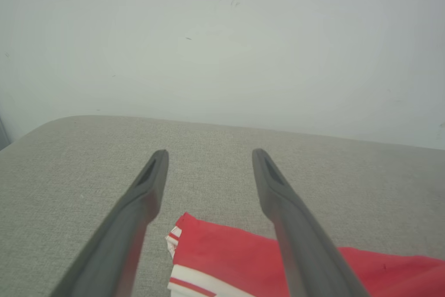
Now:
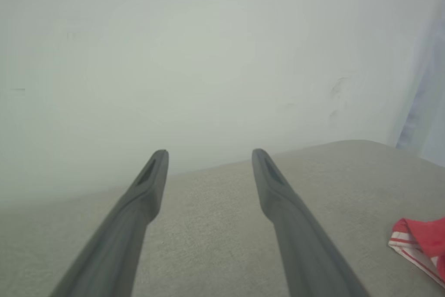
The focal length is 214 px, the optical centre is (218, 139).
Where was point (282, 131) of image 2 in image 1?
[383, 122]
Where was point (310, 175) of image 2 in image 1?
[407, 160]
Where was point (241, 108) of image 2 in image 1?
[350, 90]
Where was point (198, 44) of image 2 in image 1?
[332, 23]
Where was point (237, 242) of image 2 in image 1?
[338, 178]
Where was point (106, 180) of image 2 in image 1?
[221, 121]
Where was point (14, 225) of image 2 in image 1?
[181, 126]
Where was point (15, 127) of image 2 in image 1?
[178, 64]
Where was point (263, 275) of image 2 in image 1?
[357, 200]
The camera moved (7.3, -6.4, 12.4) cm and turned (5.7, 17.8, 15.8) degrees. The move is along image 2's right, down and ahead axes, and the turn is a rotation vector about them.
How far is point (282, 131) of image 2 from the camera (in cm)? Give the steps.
In image 1: (383, 122)
Lens distortion: small
With the camera's turn undone = (383, 122) rotated by (-5.7, -17.8, -15.8) degrees = (289, 115)
Shift in y = 115 − 131 = -16 px
Pixels from centre = 115 − 139 = -24 px
Depth = (focal length × move down − pixels from centre × move ahead) / shift = (214 × (-6.4) − (-24) × 12.4) / (-16) = (-1369.6 − (-297.6)) / (-16) = -1072 / (-16) = 67.0 cm
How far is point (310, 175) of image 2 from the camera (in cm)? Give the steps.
In image 1: (407, 160)
Lens distortion: too large to triangulate
Estimated depth ≈ 39.4 cm
